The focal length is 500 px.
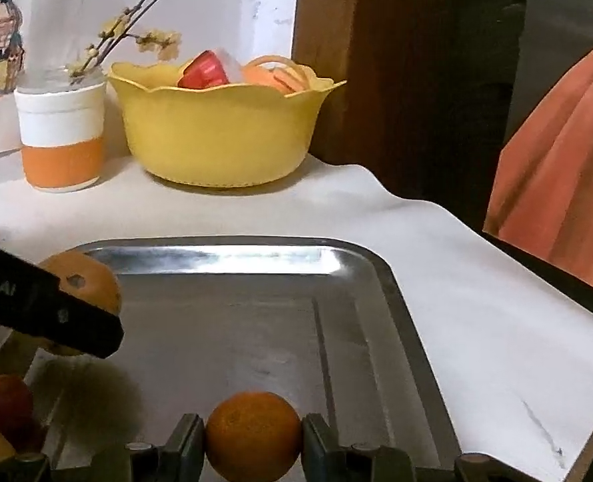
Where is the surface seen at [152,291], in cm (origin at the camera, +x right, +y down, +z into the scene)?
(-8.3, 2.8, 27.6)

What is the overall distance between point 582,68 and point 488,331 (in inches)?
16.67

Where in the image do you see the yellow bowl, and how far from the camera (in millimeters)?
(219, 133), 383 millimeters

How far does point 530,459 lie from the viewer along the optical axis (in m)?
0.196

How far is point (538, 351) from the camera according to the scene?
0.275 m

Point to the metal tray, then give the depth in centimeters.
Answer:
(406, 328), 23.2 centimeters

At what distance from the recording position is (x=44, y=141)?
383 millimetres

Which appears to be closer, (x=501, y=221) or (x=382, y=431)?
(x=382, y=431)

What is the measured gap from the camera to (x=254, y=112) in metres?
0.377

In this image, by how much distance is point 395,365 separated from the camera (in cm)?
21.5

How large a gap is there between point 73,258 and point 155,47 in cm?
27.7

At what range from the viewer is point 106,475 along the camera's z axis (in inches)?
2.94

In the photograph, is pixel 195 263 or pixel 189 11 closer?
pixel 195 263

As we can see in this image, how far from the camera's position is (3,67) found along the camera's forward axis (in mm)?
381

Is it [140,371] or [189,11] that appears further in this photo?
[189,11]

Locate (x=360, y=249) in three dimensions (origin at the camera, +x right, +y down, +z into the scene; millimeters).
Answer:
(39, 5, 303)

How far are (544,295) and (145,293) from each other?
282 mm

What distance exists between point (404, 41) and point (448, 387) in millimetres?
447

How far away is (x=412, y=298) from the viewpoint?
312 mm
